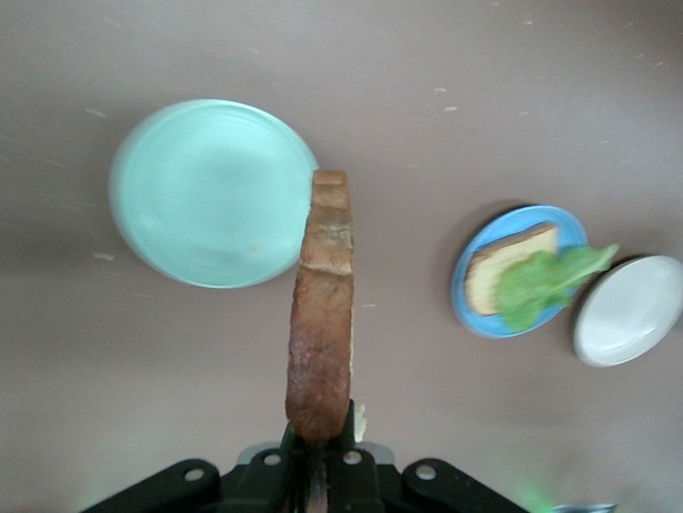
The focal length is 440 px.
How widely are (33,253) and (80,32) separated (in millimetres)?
220

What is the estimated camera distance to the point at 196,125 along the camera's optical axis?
1.432 feet

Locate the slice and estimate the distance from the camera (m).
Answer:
[322,309], 0.134 m

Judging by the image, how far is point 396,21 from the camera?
450 millimetres

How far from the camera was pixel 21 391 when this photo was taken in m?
0.510

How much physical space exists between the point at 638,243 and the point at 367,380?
452mm

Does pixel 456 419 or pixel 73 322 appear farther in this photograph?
pixel 456 419

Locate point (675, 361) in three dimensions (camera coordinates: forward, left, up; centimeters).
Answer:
(76.6, -59.6, -18.7)

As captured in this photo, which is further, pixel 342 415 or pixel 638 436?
pixel 638 436

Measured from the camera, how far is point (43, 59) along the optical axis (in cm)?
39.2

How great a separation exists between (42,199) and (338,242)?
0.408 metres

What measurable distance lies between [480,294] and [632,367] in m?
0.380

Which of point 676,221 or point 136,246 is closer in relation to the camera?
point 136,246

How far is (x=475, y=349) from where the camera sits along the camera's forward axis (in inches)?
25.50

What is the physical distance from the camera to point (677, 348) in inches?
29.68

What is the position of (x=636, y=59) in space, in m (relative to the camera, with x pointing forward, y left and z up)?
(0.531, -0.364, 0.242)

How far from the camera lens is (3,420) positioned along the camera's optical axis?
0.520 metres

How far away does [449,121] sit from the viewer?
1.662 feet
